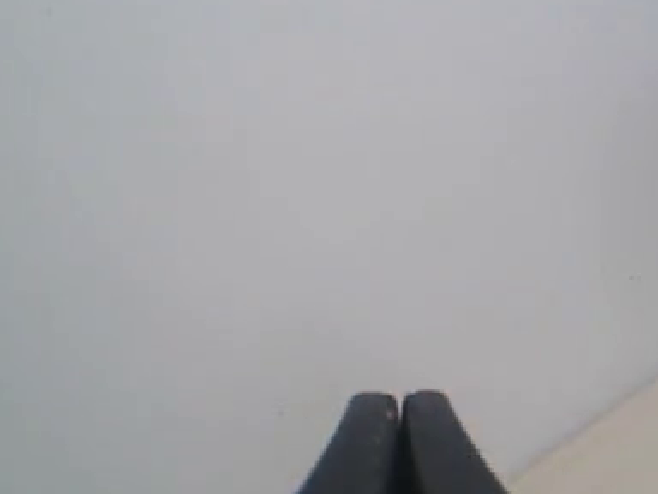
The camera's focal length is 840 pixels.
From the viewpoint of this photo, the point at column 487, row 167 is 640 millimeters away.
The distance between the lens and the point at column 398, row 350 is 686 millimeters.
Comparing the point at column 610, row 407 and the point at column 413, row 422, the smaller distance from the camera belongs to the point at column 413, row 422.
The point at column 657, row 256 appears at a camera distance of 650 millimeters.
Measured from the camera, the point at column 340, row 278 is 673 millimeters away.
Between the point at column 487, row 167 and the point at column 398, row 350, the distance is 166 millimeters.
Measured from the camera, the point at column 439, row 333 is 680 millimeters away.
